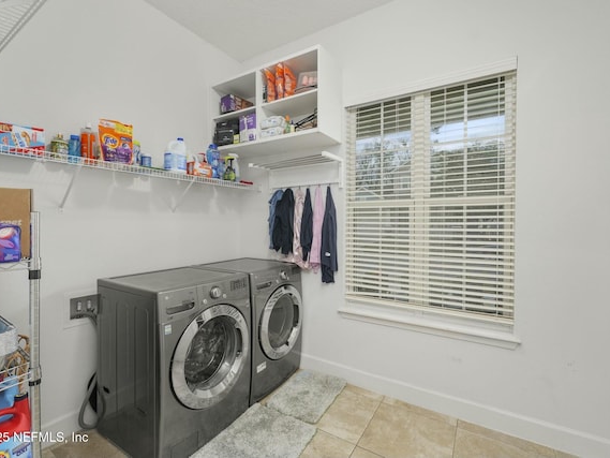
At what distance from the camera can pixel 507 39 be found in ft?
5.72

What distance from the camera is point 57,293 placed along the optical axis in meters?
1.74

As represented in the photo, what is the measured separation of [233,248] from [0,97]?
177 cm

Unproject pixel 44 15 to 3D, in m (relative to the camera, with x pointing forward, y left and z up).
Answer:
(1.67, 1.42, 1.17)

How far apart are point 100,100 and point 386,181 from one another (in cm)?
197

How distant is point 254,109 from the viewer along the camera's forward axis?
2454 mm

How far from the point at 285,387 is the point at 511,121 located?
2.35 metres

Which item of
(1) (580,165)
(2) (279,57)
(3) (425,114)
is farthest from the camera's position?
(2) (279,57)

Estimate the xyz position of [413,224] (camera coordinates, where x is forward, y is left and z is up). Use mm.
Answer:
(2083, -764, 31)

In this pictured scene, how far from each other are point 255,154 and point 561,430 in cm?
283

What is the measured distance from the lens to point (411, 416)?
193 cm

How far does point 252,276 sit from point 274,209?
0.76 meters

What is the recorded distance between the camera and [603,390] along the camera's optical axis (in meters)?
1.54

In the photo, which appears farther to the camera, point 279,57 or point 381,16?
point 279,57

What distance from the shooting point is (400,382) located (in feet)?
6.94

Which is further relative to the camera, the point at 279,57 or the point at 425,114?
the point at 279,57

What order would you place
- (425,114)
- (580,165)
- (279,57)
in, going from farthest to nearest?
(279,57) > (425,114) > (580,165)

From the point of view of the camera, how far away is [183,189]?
2.40 meters

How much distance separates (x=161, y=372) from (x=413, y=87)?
88.9 inches

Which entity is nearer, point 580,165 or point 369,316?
point 580,165

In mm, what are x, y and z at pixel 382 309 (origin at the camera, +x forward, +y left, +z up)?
(2221, -580, -601)

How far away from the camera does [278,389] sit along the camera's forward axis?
2223 mm

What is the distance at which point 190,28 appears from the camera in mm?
2415
